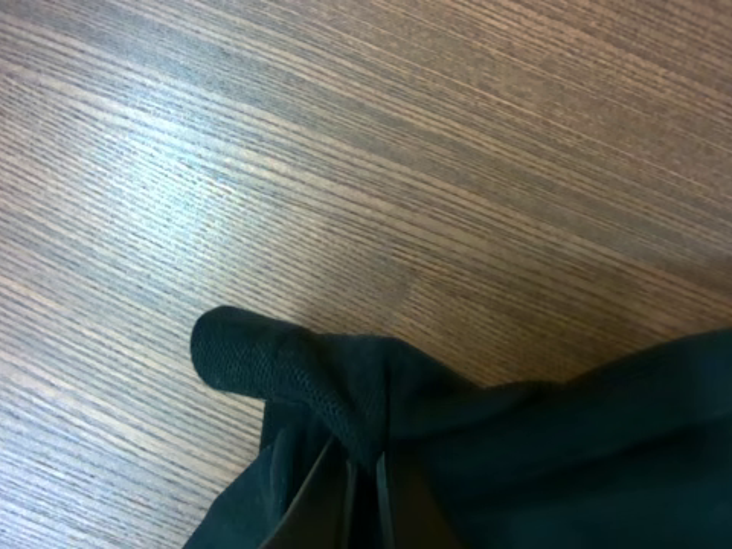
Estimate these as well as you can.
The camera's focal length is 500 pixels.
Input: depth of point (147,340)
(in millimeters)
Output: I'd estimate 168 mm.
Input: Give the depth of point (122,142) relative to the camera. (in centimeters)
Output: It's 16.9 cm away.
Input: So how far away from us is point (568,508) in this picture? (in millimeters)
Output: I'd say 176 mm.
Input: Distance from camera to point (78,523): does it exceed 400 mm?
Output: no
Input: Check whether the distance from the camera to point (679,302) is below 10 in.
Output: yes
